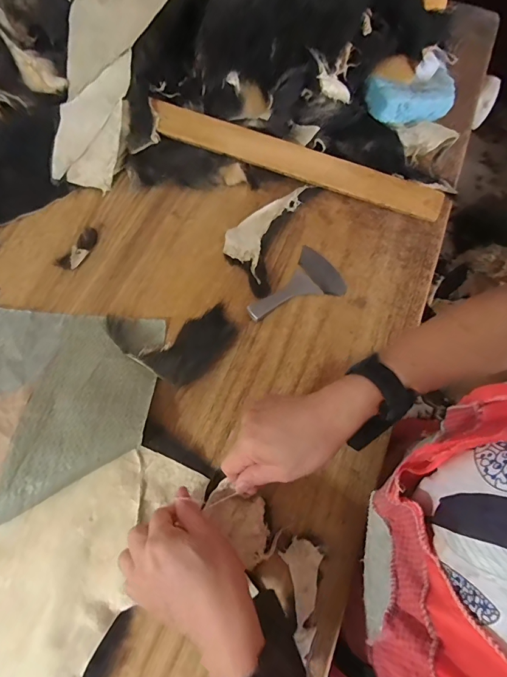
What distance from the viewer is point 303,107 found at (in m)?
0.568

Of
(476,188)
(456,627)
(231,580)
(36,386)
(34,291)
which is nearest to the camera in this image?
(456,627)

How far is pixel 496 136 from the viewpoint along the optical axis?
7.144 ft

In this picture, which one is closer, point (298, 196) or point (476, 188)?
point (298, 196)

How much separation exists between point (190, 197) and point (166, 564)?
0.477m

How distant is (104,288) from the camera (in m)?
0.511

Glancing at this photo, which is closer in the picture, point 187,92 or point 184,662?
point 184,662

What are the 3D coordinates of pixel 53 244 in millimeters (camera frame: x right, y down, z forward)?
(-278, -130, 525)

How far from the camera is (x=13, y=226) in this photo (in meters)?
0.544

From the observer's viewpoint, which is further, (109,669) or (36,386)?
(36,386)

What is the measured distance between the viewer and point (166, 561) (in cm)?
31.1

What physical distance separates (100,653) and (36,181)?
24.90 inches

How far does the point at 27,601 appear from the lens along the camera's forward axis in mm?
363

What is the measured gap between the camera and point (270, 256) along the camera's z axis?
0.535m

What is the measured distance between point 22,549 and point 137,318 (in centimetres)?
27.5

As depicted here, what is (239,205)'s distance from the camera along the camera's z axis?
570 mm

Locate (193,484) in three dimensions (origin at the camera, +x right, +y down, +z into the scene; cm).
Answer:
(-6.5, 15.9, 41.1)

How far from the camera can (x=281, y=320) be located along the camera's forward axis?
49.9cm

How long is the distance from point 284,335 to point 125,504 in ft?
0.878

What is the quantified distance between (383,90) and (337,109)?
78 millimetres

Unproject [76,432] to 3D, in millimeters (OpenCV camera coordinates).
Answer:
(-190, 101, 408)

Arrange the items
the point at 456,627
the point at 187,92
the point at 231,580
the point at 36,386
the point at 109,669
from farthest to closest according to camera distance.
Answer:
the point at 187,92 > the point at 36,386 > the point at 109,669 > the point at 231,580 > the point at 456,627

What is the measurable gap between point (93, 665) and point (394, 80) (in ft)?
2.684
